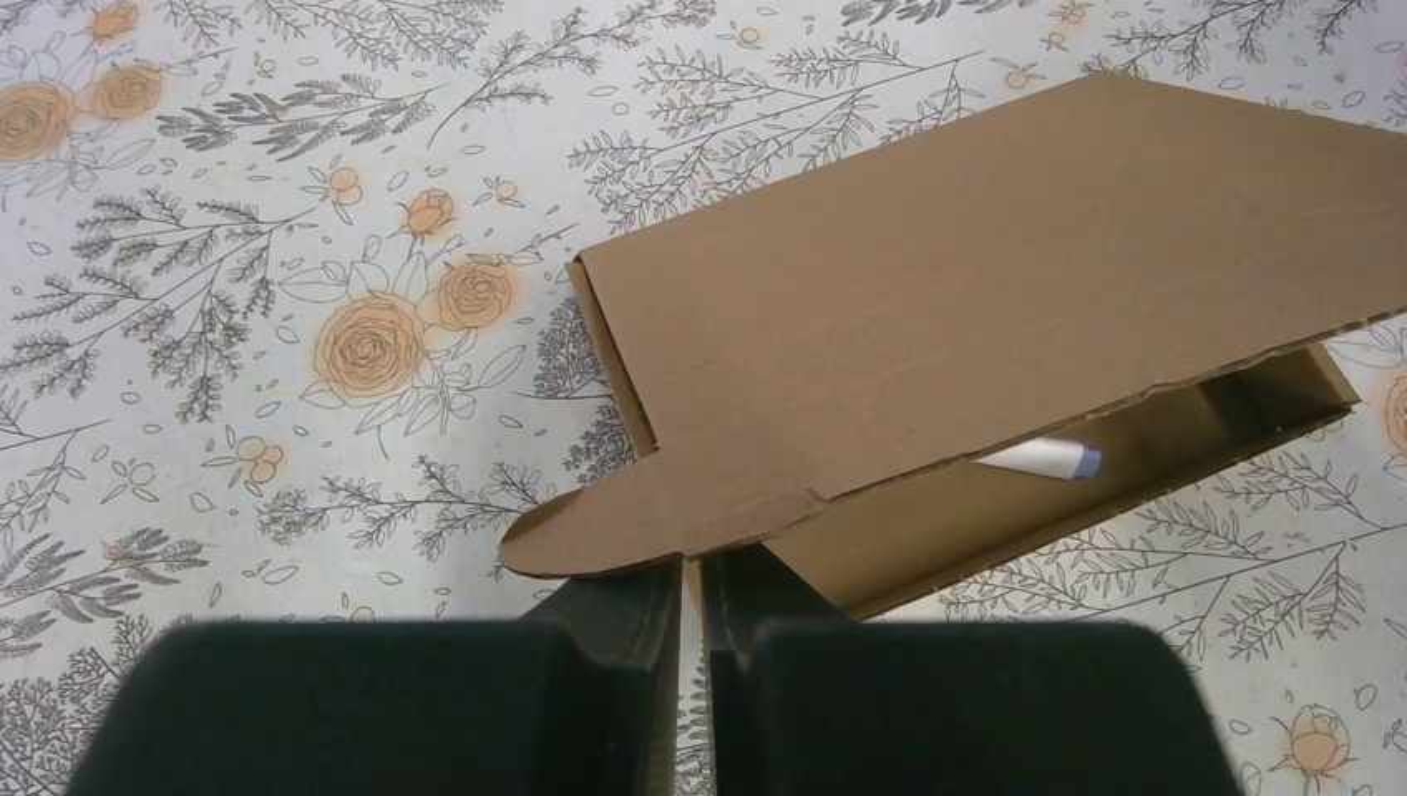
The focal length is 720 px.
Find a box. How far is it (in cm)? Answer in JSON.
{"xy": [1072, 269], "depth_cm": 14.1}
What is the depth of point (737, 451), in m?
0.118
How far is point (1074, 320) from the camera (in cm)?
12.7
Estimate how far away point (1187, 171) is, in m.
0.166
